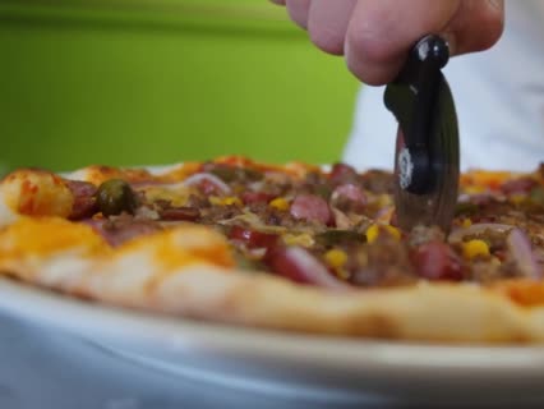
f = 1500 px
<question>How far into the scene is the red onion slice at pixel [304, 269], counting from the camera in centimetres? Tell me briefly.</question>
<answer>Approximately 57.6 centimetres.</answer>
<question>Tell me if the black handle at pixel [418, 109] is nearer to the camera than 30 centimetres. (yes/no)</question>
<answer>No.</answer>
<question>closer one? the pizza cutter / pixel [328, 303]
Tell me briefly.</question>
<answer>Pixel [328, 303], I think.</answer>
